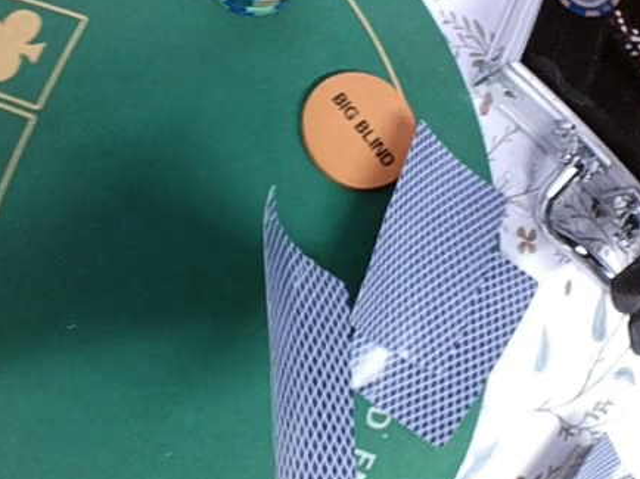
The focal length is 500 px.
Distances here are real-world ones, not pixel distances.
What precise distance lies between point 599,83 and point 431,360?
0.18 metres

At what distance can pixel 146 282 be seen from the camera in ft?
0.56

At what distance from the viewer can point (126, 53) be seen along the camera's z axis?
0.572 feet

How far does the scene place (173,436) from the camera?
6.56 inches

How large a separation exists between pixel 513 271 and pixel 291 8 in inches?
5.72

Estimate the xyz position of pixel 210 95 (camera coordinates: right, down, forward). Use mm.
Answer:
(-41, -55, 183)

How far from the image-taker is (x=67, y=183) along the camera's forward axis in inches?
6.44

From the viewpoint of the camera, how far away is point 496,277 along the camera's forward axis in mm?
193

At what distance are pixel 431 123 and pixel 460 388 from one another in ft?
0.36

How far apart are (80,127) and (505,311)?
0.18 m

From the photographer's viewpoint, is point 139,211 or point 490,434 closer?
point 139,211

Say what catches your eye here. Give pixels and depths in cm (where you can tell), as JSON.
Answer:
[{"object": "orange button", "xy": [359, 130], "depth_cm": 19.6}, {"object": "single card", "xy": [305, 352]}]

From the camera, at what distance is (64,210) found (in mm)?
163

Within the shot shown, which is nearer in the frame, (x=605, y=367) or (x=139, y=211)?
(x=139, y=211)

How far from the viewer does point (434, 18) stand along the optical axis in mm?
221

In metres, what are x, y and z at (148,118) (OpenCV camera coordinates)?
(-0.063, -0.045, 0.175)

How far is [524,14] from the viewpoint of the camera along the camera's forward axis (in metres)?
0.20

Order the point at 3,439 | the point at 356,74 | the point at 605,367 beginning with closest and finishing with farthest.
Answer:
the point at 3,439, the point at 356,74, the point at 605,367
